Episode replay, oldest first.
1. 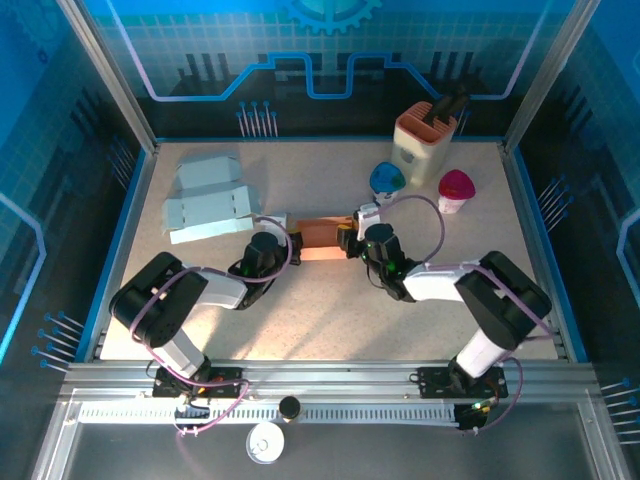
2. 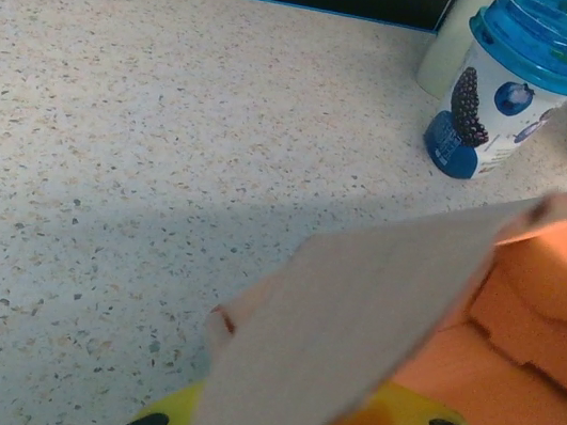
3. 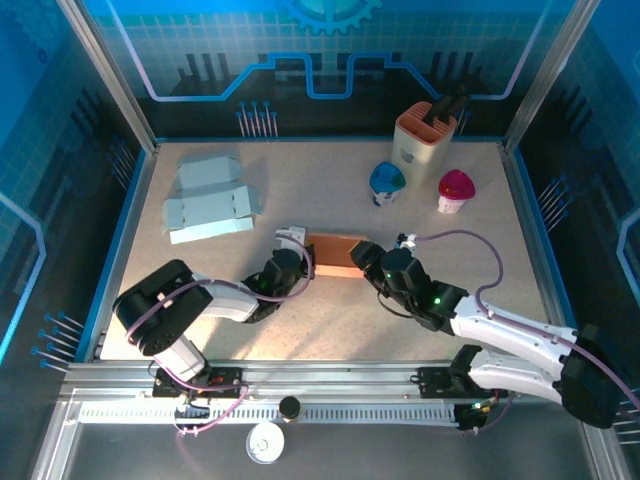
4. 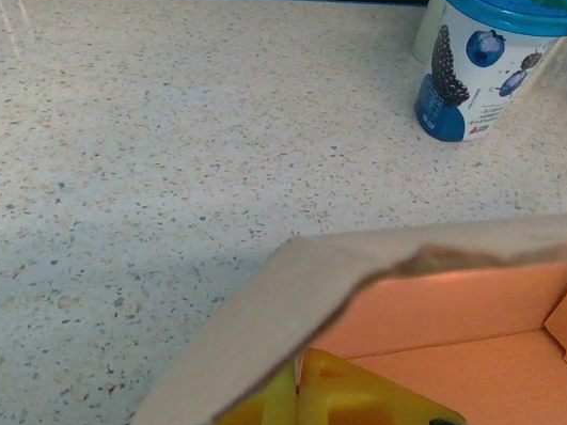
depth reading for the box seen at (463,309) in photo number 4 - 0.164 m
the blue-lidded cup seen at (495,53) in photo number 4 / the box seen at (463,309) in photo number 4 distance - 0.174 m
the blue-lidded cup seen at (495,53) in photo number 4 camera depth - 0.254 m
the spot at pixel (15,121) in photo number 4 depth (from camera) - 0.261 m
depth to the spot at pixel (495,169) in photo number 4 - 0.300 m
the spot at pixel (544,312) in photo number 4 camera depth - 0.180 m
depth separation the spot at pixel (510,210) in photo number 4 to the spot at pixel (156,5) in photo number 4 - 0.130 m
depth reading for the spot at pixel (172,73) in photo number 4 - 0.324 m
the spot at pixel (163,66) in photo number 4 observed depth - 0.329 m
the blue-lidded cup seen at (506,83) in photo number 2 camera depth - 0.257 m
